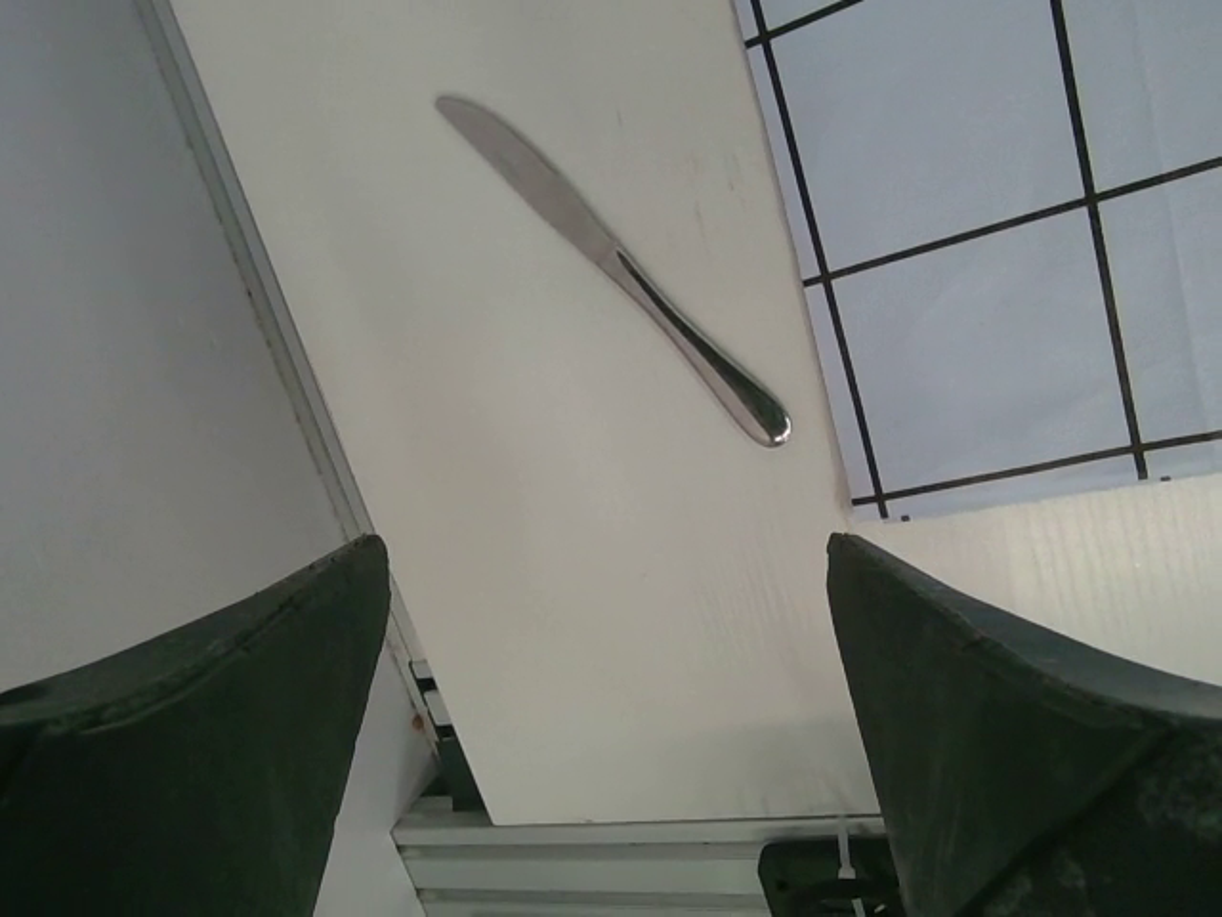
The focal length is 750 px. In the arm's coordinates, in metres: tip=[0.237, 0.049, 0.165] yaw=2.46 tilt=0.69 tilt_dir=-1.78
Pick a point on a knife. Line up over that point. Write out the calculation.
Knife: at (510, 153)
Where the gripper would land: (751, 408)
Error right in the picture ~ -0.097 m
Error up in the picture ~ 0.096 m
Picture right, in the arm's axes = (cos(yaw), sin(yaw)) = (cos(2.46), sin(2.46)) = (-0.777, 0.630)
Picture up, in the arm's axes = (-sin(yaw), cos(yaw)) = (-0.630, -0.777)
Move = error right * picture right + error up * picture up = -0.097 * (-0.777, 0.630) + 0.096 * (-0.630, -0.777) = (0.015, -0.136) m
Target = tip + move = (0.237, 0.049) + (0.015, -0.136) = (0.252, -0.087) m
Distance to move = sqrt(0.015**2 + (-0.136)**2) = 0.137 m
Lined up before the move (within 0.02 m)? 0.137 >= 0.02, so no
